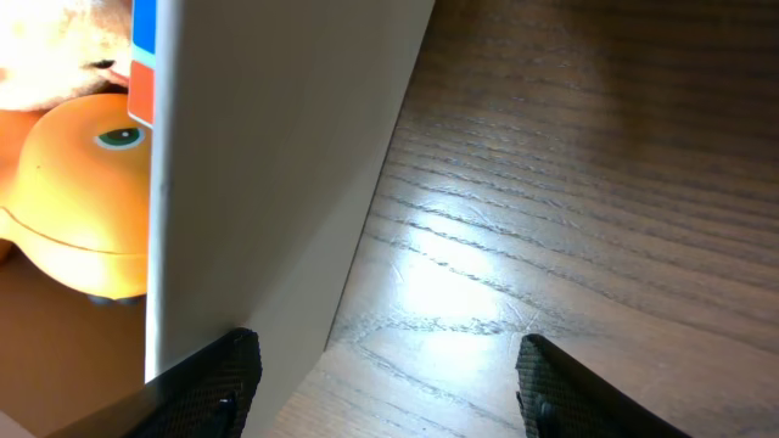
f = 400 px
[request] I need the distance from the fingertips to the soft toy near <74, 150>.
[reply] approximately 10.4 centimeters
